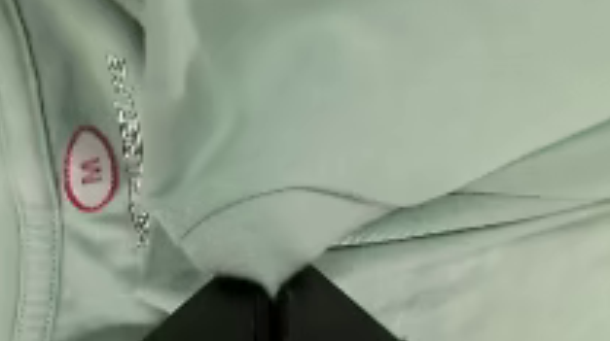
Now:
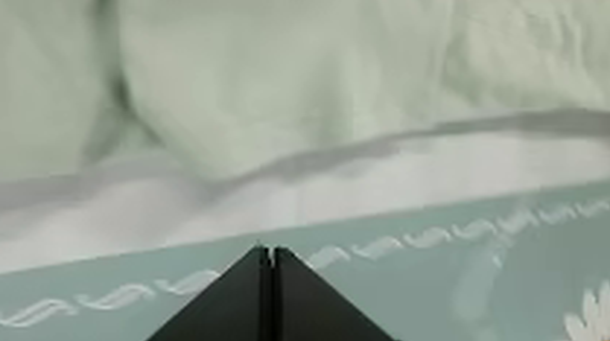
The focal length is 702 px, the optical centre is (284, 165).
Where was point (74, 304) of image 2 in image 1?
out of view
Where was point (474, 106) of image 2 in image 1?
out of view
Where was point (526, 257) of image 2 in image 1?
out of view
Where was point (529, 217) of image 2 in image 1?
out of view
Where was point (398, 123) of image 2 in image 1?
out of view
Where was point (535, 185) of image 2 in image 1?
out of view
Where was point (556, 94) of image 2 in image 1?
out of view
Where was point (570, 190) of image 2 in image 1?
out of view
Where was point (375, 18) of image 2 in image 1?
out of view
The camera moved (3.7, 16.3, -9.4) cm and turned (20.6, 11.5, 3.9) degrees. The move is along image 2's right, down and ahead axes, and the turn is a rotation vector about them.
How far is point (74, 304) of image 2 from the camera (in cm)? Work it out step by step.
In image 1: out of view, so can't triangulate
Estimated depth ≈ 29.2 cm
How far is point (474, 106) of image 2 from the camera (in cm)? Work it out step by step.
In image 1: out of view, so can't triangulate
Estimated depth ≈ 40.1 cm
